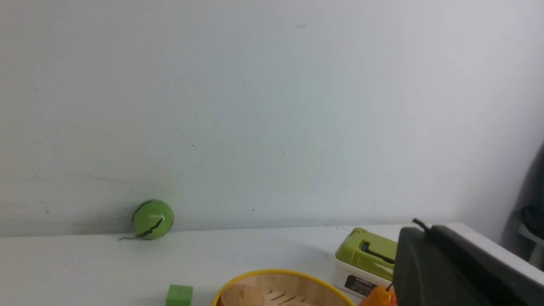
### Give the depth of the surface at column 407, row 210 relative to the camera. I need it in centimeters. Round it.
95cm

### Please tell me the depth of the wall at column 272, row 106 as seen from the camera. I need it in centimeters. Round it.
74cm

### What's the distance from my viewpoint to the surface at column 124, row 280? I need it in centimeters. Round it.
60cm

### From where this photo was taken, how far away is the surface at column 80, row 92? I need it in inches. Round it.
25in

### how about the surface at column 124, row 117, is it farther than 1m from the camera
nope

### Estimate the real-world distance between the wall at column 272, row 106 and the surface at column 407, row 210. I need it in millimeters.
457mm

